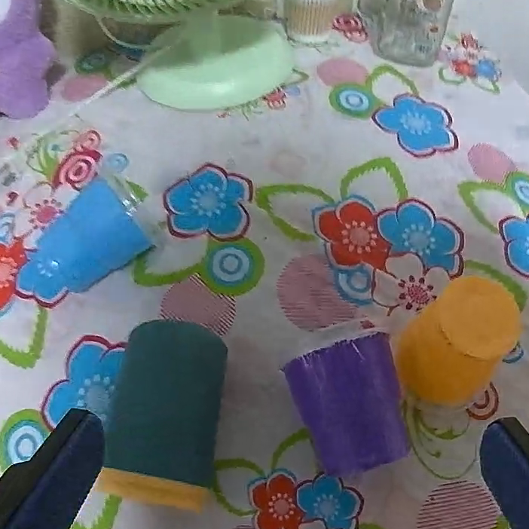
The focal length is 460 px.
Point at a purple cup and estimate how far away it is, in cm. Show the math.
Location: (350, 405)
Edges: (302, 422), (399, 390)
Size in the image = √((399 − 302)² + (422 − 390)²) = 102 px
Actual size ≈ 5.7 cm
Distance from the camera = focal length × actual size ÷ size in the image = 460 × 5.7 ÷ 102 = 25.7 cm
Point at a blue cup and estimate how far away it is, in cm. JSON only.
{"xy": [90, 243], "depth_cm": 29.7}
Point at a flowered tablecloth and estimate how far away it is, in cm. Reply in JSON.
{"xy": [285, 179], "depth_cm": 39.1}
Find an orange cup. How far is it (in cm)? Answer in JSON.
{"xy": [459, 341], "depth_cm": 23.5}
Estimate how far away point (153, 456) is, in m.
0.227
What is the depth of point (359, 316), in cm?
32.9
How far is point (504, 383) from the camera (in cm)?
30.5
